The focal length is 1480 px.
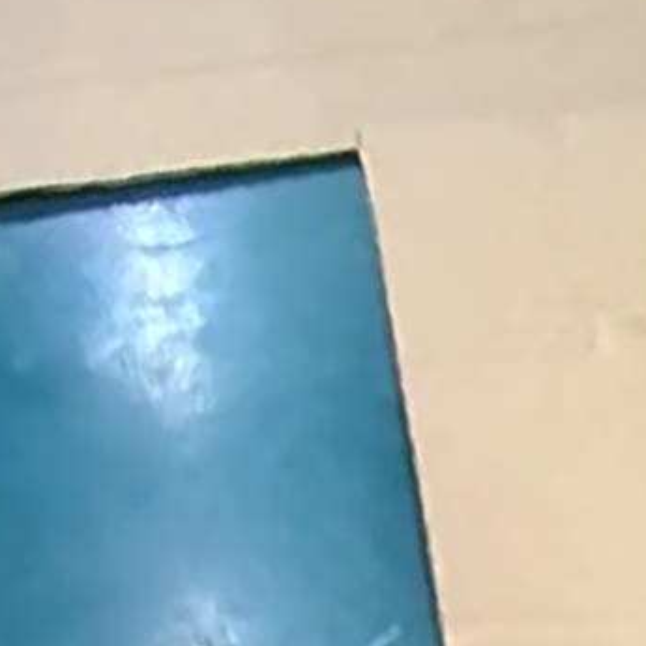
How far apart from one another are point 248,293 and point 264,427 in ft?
0.13

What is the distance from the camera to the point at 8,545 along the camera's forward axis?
0.35m

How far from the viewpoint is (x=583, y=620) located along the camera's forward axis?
279 mm

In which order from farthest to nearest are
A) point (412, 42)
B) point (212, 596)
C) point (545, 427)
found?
point (412, 42) > point (212, 596) > point (545, 427)

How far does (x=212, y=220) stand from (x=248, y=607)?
111 millimetres

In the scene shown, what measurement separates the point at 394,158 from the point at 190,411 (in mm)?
82

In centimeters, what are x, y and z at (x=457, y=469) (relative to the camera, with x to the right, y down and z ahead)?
(2.6, 2.8, 29.5)

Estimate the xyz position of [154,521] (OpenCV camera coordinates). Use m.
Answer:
(-0.040, 0.047, 0.354)

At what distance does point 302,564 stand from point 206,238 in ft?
0.32

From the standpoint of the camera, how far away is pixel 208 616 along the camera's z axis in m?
0.34

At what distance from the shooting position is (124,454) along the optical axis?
0.36 metres

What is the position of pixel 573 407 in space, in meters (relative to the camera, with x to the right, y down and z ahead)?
(0.051, 0.017, 0.305)

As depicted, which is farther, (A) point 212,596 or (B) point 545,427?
(A) point 212,596

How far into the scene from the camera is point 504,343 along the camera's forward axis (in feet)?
1.02

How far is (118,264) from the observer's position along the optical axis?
0.39 meters

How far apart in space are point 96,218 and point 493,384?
0.463ft

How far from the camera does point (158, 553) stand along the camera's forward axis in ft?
1.15

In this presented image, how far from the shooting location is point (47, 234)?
401 millimetres

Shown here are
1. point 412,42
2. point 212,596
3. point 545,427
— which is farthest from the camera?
point 412,42

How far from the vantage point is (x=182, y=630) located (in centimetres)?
34.0

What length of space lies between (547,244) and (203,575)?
110mm

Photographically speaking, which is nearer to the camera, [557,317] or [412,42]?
[557,317]
